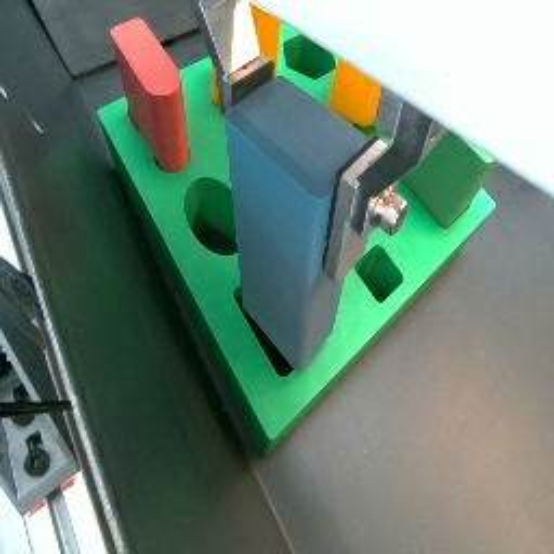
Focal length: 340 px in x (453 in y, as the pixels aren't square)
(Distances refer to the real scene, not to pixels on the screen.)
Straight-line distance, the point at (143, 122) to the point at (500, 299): 31.2 cm.
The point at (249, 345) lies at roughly 20.5 cm from the camera.
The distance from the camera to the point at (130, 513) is 8.3 cm.
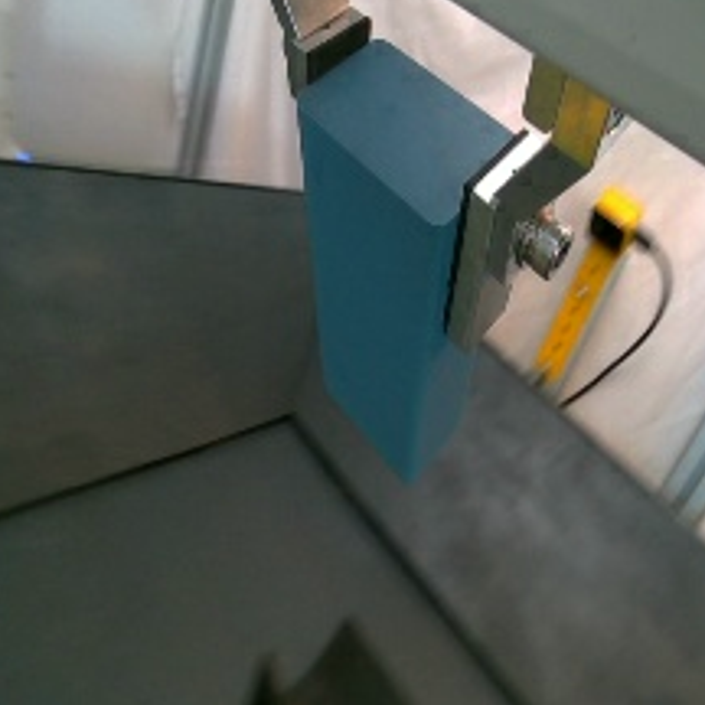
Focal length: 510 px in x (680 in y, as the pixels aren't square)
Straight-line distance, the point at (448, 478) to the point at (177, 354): 29.6 cm.
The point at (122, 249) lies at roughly 48.1 cm from the camera.
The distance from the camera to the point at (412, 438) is 16.2 cm.
